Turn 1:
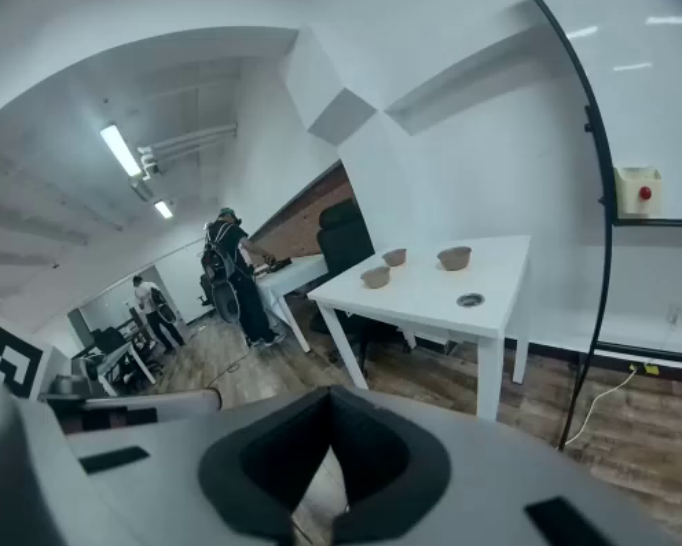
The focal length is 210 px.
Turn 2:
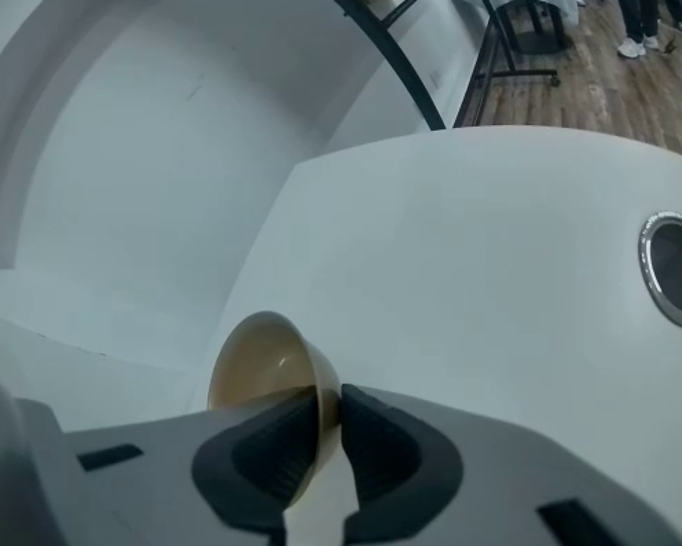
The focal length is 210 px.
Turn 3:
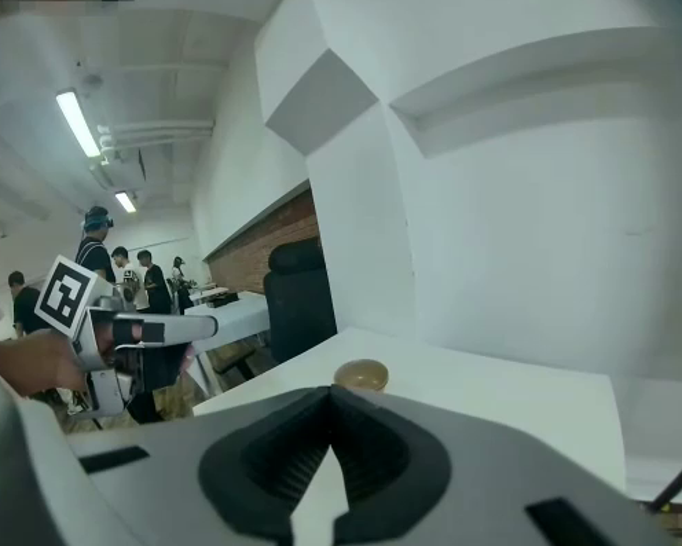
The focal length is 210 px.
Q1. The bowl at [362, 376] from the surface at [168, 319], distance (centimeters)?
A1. 41

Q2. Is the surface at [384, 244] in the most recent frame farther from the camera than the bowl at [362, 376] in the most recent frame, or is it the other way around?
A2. surface at [384, 244] in the most recent frame

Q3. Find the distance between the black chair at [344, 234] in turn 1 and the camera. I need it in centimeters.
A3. 160

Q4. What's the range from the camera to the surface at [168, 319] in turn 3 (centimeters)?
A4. 16

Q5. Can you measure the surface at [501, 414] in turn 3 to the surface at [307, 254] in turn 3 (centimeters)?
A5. 98

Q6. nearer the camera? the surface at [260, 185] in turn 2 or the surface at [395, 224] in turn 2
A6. surface at [395, 224] in turn 2

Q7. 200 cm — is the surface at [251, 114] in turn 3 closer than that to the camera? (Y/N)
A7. Y

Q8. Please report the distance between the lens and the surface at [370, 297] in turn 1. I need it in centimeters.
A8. 70

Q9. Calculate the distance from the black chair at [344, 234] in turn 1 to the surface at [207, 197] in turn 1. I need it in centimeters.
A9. 489

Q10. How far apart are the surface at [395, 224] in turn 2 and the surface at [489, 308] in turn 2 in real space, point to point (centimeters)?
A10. 11

